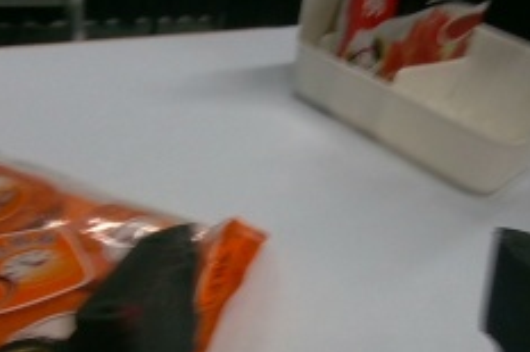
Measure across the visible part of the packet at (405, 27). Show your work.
Real size ≈ 12.2 cm
Edge pixels: (337, 27), (474, 27)
Size in pixels = 474 − 337 = 137 px
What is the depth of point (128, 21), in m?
2.314
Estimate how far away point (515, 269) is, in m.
0.090
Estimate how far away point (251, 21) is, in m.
1.505
